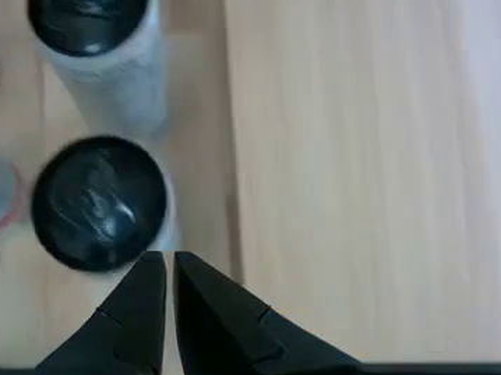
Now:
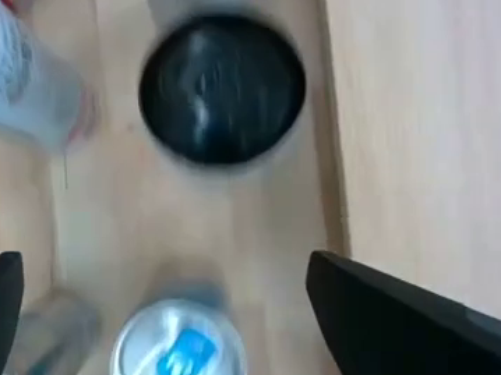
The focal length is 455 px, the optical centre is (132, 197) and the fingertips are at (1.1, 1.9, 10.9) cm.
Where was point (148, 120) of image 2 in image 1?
[37, 227]
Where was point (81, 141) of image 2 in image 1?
[16, 225]
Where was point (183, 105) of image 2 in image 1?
[66, 215]
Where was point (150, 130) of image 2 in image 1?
[37, 236]
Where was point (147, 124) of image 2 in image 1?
[35, 229]
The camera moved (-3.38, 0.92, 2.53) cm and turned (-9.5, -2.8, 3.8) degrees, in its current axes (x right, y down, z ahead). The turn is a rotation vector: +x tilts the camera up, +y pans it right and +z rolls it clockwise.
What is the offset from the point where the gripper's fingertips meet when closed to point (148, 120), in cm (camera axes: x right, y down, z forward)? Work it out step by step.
Same point in image 1: (37, 227)
Lens distortion: small
Without the rotation = (37, 227) rotated by (9.5, 2.8, -3.8) degrees = (60, 157)
Disparity in x = 60 - 148 = -88 px
Pixels from centre = 60 - 132 = -72 px
Depth = (focal length × move right - pixels from centre × move ahead) / disparity = (455 × (-3.38) - (-72) × 2.53) / (-88) = (-1537.9 - (-182.16)) / (-88) = -1355.74 / (-88) = 15.4 cm
Right of the camera = (x - centre x) × depth / focal length = (148 - 132) × 15.4 / 455 = 0.5 cm
Down from the camera = (y - centre y) × depth / focal length = (120 - 197) × 15.4 / 455 = -2.6 cm
Offset = (right, down, depth) - fingertips = (0.5, -2.6, 15.4) - (1.1, 1.9, 10.9) = (-0.6, -4.5, 4.5) cm
Would closing now pinch that exact spot? no
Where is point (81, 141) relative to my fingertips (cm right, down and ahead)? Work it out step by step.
Same point in image 1: (16, 225)
Lens distortion: small
Without the rotation = (16, 225) rotated by (9.5, 2.8, -3.8) degrees = (39, 156)
Disparity in x = 39 - 81 = -42 px
Pixels from centre = 39 - 132 = -93 px
Depth = (focal length × move right - pixels from centre × move ahead) / disparity = (455 × (-3.38) - (-93) × 2.53) / (-42) = (-1537.9 - (-235.29)) / (-42) = -1302.61 / (-42) = 31.0 cm
Right of the camera = (x - centre x) × depth / focal length = (81 - 132) × 31.0 / 455 = -3.5 cm
Down from the camera = (y - centre y) × depth / focal length = (141 - 197) × 31.0 / 455 = -3.8 cm
Offset = (right, down, depth) - fingertips = (-3.5, -3.8, 31.0) - (1.1, 1.9, 10.9) = (-4.6, -5.7, 20.1) cm
Would closing now pinch that exact spot? no
